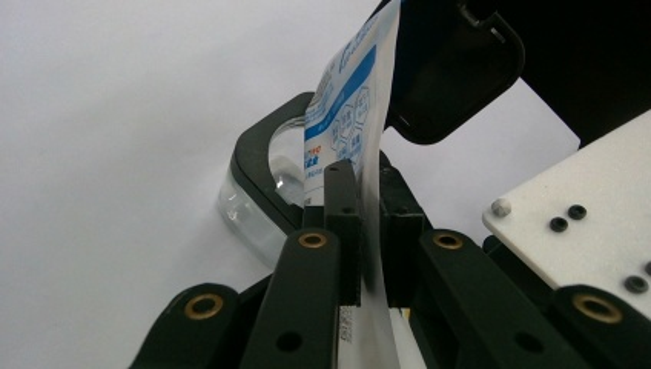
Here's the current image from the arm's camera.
The camera is separated from the spot at (95,46) by 23.6 cm.
Measured from the camera, the spot at (502,142) is 38.4 cm away.
The spot at (165,159) appears at a camera distance of 22.5 cm.
The vector from the spot at (502,142) to the spot at (304,236) has a length of 37.8 cm.
From where the picture was taken, the spot at (304,236) is about 7.6 cm away.
Measured from the camera, the spot at (105,315) is 18.0 cm away.
Comparing the spot at (134,279) and the spot at (275,69), the more distant object is the spot at (275,69).
